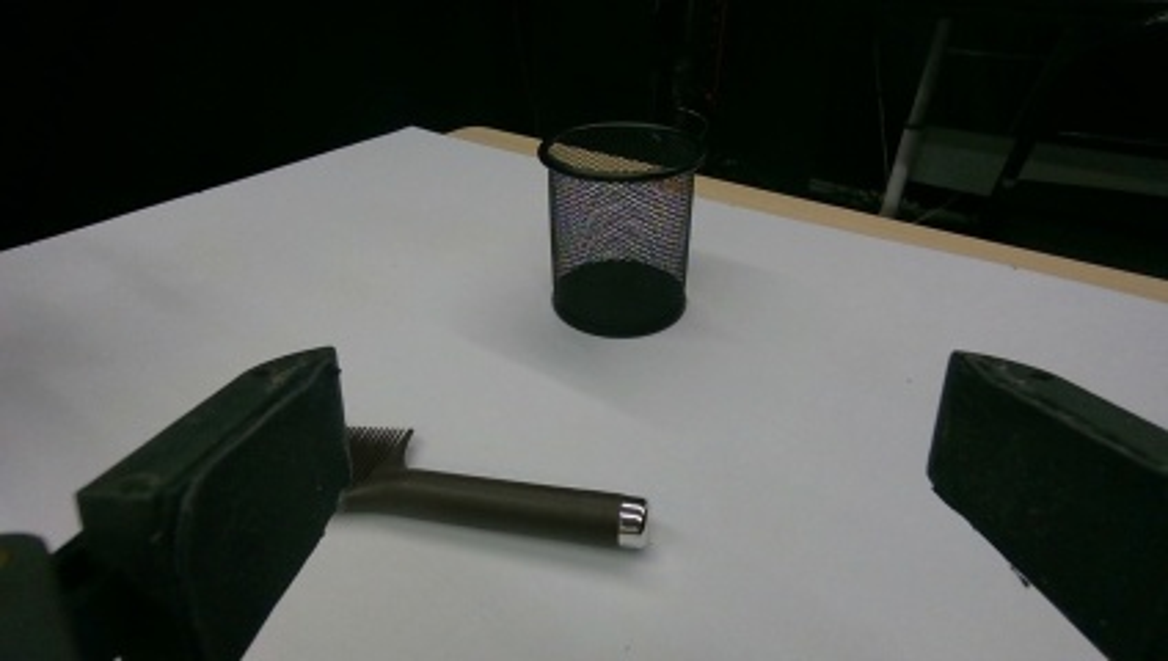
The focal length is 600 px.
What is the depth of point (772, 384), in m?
0.307
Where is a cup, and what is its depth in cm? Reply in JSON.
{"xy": [637, 199], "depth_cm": 30.0}
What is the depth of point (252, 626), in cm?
6.0
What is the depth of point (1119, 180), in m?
1.311
